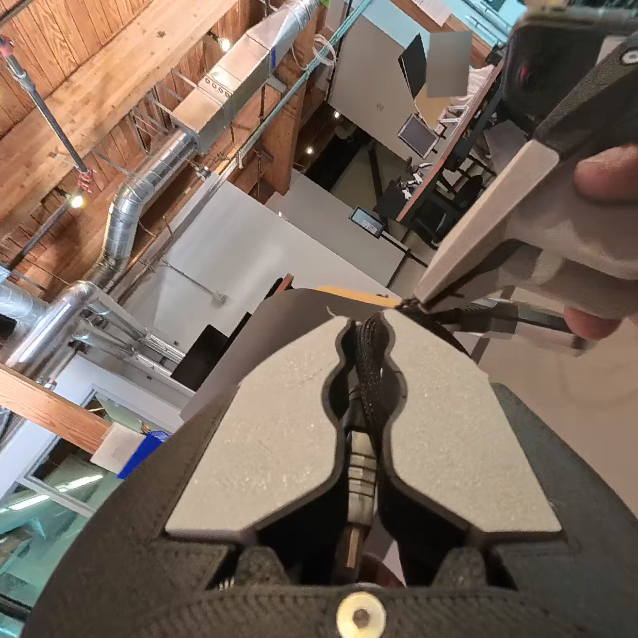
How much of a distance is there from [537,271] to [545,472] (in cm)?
9.7

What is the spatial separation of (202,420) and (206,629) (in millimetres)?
43

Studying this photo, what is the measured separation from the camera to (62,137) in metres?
2.71

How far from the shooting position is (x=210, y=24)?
3.67 metres

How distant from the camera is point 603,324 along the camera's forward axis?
135mm

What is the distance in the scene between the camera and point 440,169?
2438 mm

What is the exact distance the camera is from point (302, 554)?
0.230 feet

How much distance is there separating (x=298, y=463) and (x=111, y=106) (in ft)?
12.76

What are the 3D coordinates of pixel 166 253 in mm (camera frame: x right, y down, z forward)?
(-1768, -752, 5008)

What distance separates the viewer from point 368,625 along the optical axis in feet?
0.16

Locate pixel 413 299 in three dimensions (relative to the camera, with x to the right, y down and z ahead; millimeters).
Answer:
(35, -7, 139)

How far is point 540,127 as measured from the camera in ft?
0.42

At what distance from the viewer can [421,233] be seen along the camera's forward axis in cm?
315.8

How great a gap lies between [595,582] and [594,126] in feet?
0.43

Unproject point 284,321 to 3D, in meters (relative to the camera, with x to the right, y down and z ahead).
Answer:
(-0.053, 0.009, 0.674)

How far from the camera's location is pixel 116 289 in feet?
14.99

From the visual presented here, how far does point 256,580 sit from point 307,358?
0.06 meters
